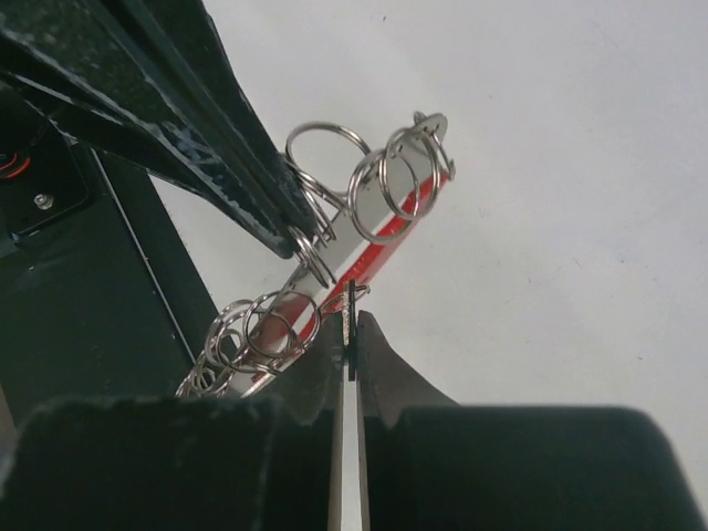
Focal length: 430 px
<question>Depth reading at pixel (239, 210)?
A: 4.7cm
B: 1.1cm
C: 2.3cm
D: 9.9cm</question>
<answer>D</answer>
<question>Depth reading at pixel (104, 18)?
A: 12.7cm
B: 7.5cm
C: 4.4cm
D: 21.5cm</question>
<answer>B</answer>
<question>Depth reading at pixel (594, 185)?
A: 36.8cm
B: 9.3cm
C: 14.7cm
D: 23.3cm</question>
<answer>A</answer>
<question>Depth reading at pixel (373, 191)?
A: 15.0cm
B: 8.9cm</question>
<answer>A</answer>
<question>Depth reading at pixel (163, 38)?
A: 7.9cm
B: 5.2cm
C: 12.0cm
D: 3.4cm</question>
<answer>A</answer>
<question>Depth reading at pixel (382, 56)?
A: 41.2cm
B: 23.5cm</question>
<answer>A</answer>
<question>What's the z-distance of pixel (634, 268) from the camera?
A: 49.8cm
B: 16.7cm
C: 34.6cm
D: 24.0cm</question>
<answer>C</answer>
